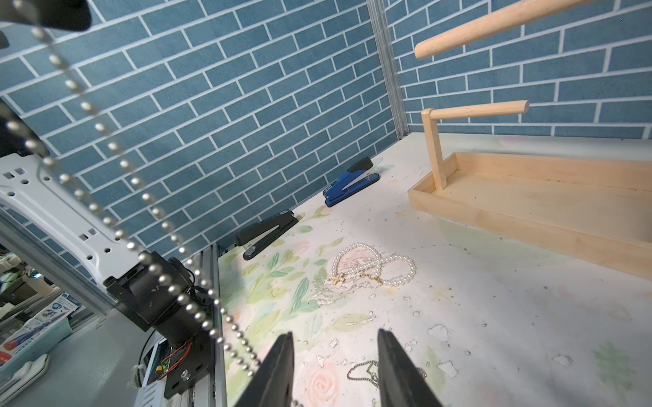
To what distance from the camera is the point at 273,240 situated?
0.558 metres

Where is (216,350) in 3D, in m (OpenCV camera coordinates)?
(-0.175, 0.202, 0.355)

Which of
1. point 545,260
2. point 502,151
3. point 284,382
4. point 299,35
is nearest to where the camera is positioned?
point 284,382

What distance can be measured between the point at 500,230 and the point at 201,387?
46.8 cm

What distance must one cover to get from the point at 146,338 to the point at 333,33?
83.1 centimetres

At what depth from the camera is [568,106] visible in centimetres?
45.0

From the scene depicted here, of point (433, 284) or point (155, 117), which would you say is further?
point (155, 117)

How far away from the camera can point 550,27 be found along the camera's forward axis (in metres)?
0.417

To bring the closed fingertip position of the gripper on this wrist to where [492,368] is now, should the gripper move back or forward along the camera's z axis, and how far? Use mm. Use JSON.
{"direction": "forward", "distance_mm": 120}

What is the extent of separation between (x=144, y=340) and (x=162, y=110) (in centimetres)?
46.9

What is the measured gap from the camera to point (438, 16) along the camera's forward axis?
1.867ft

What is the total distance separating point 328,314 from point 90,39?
681 mm

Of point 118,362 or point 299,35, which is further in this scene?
point 299,35

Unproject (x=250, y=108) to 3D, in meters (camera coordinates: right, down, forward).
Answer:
(-0.214, -0.262, 0.624)

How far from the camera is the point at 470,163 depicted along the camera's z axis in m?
0.469

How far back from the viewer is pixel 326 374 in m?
0.266

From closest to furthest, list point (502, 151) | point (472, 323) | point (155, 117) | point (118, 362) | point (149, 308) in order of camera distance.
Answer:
1. point (472, 323)
2. point (149, 308)
3. point (118, 362)
4. point (502, 151)
5. point (155, 117)

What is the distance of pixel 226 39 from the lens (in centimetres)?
55.9

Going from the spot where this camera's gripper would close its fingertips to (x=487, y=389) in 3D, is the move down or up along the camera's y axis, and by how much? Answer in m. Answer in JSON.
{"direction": "down", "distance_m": 0.099}

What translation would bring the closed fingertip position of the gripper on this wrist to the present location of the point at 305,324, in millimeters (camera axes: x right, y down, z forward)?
(-34, 102, 237)

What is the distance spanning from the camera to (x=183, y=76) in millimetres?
542

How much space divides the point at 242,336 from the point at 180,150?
1.549 feet

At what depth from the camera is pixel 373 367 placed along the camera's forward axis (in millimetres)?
254

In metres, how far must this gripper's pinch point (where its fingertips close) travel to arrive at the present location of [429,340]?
0.211

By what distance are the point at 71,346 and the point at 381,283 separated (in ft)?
2.351

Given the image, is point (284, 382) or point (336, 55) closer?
point (284, 382)

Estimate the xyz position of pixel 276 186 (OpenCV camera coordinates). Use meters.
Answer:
(-0.163, -0.073, 0.719)
